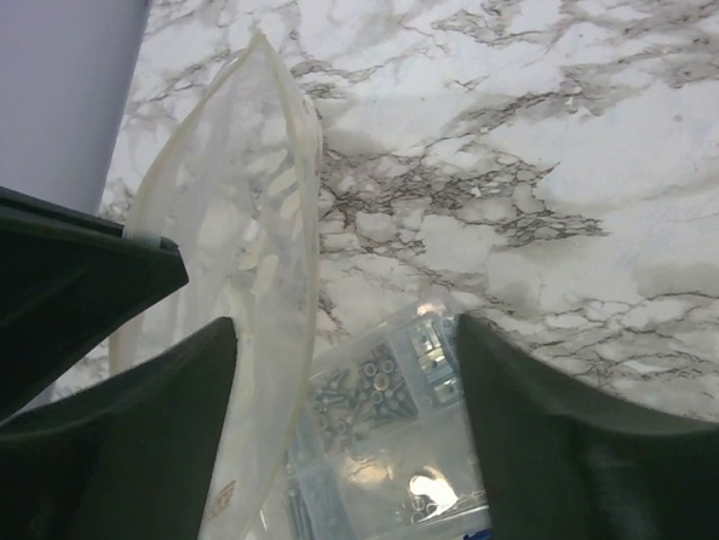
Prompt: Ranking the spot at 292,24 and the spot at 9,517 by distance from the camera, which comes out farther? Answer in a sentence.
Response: Seen from the camera, of the spot at 292,24 and the spot at 9,517 the further one is the spot at 292,24.

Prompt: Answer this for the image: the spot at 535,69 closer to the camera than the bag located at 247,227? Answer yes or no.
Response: yes

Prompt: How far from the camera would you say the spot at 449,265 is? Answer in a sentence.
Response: The scene depth at the spot at 449,265 is 344 mm.

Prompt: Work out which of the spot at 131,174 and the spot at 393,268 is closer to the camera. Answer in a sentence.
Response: Of the spot at 131,174 and the spot at 393,268, the shallower in depth is the spot at 393,268.

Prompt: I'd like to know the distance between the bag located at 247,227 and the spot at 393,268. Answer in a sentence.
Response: The actual distance between the bag located at 247,227 and the spot at 393,268 is close to 157 mm.

